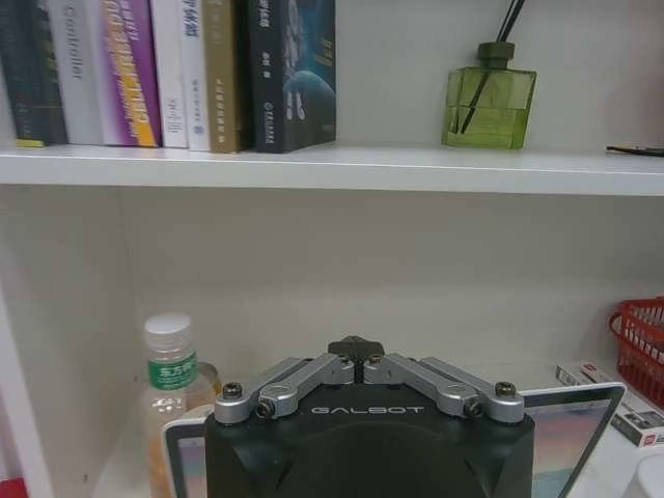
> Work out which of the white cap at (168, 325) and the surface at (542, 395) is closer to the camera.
The surface at (542, 395) is nearer the lens.
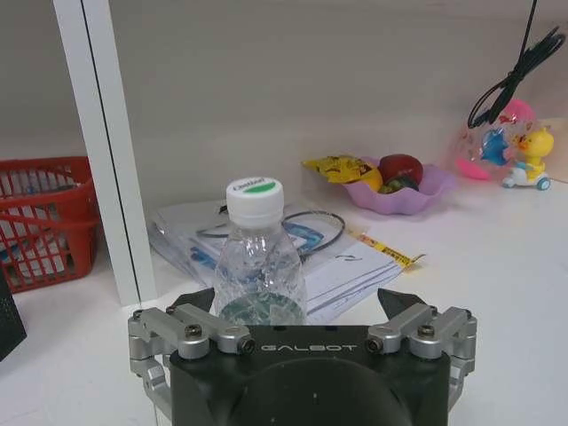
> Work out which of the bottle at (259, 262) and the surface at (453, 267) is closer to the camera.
The bottle at (259, 262) is nearer the lens.
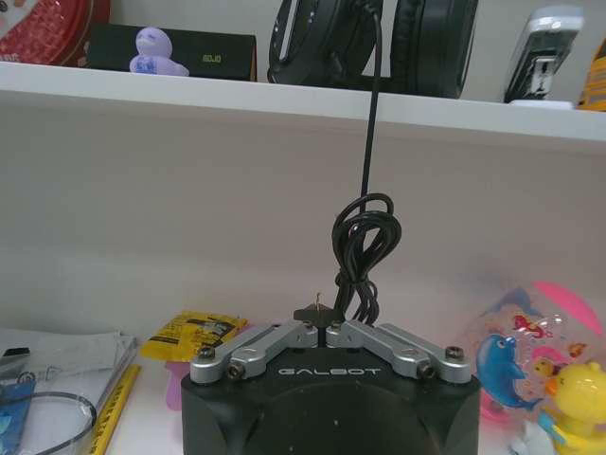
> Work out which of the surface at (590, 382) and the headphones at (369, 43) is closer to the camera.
The headphones at (369, 43) is nearer the lens.
